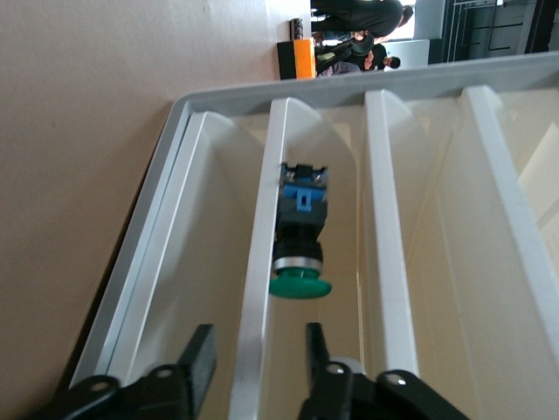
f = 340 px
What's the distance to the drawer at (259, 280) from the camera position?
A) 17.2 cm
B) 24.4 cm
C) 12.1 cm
A

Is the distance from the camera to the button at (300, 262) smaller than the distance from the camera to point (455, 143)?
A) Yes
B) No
A

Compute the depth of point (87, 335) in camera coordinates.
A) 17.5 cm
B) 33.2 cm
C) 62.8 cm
A

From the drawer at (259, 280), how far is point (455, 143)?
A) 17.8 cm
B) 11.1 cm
A

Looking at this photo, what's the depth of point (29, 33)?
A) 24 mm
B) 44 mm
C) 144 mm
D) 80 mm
C

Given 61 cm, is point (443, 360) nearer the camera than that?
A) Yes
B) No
A

